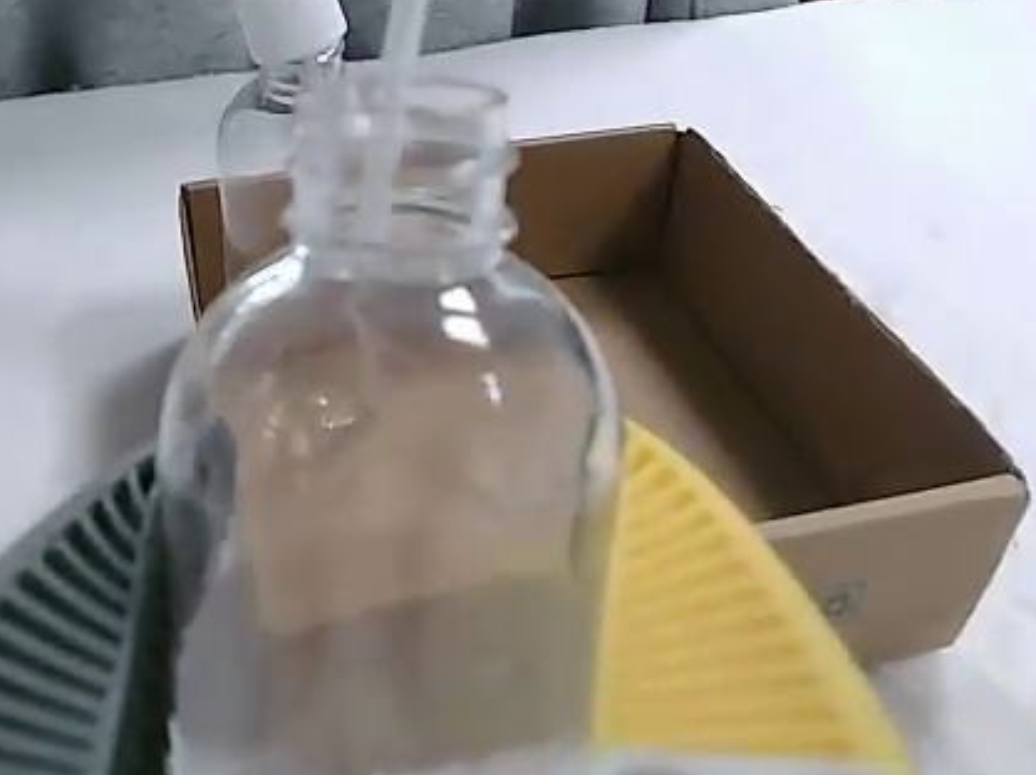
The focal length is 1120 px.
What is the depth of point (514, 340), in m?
0.097
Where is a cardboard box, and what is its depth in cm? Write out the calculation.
Position in the image: (799, 399)
Endpoints: (539, 142), (977, 598)
Apparent size = sqrt((977 - 539)**2 + (598 - 142)**2) = 632 px
Real size ~ 16.4 cm
Distance = focal length * real size / apparent size = 1120 * 16.4 / 632 = 29.1 cm
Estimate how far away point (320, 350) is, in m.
0.096
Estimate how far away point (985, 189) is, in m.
0.405
